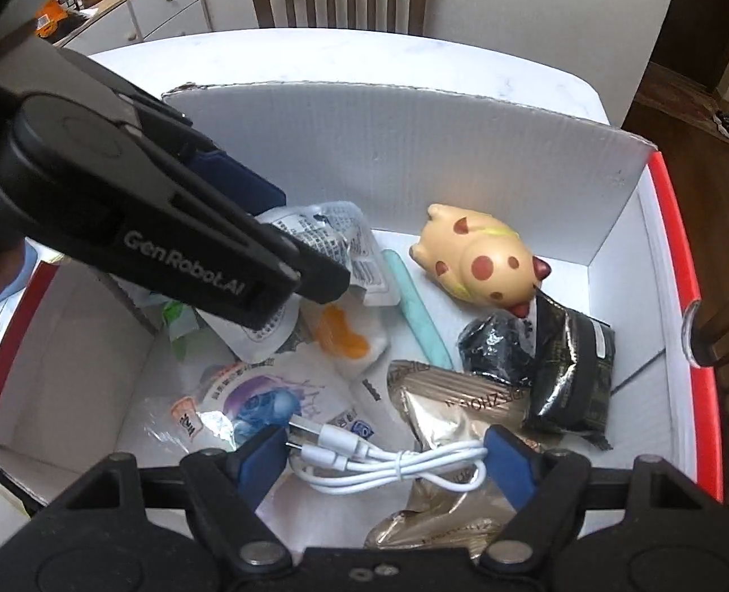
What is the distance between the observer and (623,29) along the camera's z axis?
75.9cm

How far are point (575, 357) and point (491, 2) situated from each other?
105.4cm

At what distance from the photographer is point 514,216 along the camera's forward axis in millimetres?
236

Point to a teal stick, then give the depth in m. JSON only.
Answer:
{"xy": [420, 310], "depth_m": 0.235}

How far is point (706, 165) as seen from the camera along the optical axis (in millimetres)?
1442

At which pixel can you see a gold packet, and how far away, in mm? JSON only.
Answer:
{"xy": [454, 400], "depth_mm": 171}

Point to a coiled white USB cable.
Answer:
[397, 470]

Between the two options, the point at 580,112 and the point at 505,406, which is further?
the point at 580,112

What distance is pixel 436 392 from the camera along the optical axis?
0.173 metres

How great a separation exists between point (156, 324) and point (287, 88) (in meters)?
0.158

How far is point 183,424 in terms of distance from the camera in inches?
6.38

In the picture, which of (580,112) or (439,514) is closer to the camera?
(439,514)

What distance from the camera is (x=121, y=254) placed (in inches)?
3.07

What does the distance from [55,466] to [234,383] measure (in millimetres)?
111

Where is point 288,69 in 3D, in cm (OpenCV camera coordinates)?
(-8.4, -24.8, 40.6)

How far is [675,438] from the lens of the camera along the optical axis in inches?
4.56

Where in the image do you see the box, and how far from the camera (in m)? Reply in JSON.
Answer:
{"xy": [397, 135], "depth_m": 0.209}

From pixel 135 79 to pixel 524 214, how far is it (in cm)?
51.6

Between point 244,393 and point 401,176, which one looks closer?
point 244,393

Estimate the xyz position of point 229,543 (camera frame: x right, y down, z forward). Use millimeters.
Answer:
(-22, 38, 55)

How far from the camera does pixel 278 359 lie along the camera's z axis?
17.2 cm

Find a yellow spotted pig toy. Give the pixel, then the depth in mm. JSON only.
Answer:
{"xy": [482, 264], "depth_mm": 196}
